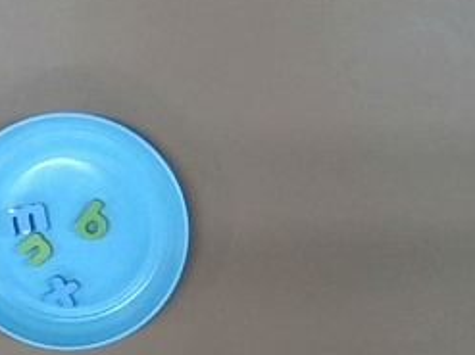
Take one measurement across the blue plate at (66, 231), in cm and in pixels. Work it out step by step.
True size: about 19.7 cm
Edges: (67, 114), (67, 348)
Size in pixels = 348 - 114 = 234 px
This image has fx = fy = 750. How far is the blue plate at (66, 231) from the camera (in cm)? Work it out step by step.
Depth = focal length * true size / size in pixels = 750 * 19.7 / 234 = 63.1 cm
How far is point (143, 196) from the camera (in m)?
0.632
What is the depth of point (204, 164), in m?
0.636
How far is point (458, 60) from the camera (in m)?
0.633
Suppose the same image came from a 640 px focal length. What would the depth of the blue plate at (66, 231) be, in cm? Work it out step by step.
Depth = focal length * true size / size in pixels = 640 * 19.7 / 234 = 53.9 cm
